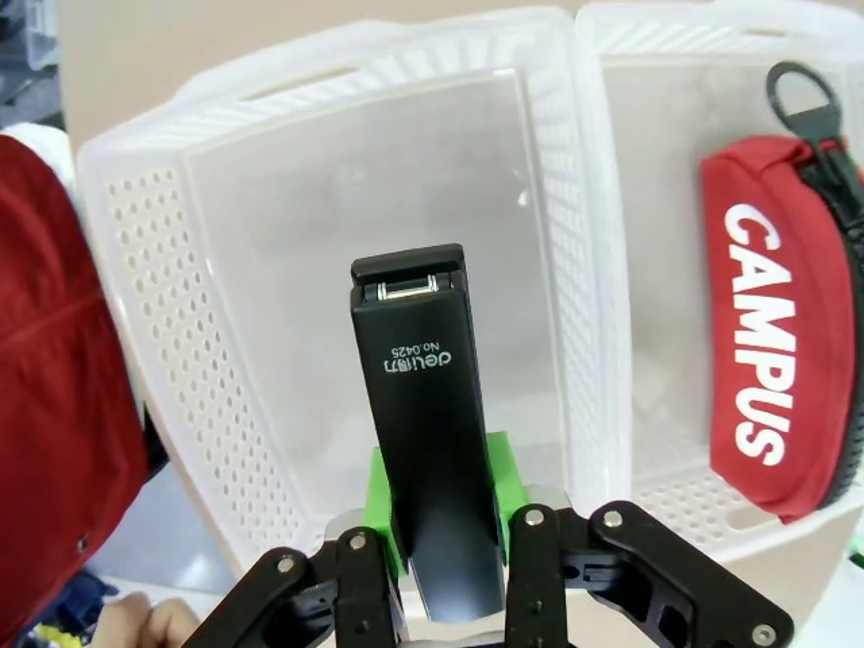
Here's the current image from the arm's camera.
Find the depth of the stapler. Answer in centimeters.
12 centimeters

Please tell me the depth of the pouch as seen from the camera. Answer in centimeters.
22 centimeters

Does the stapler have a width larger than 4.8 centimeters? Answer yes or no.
no

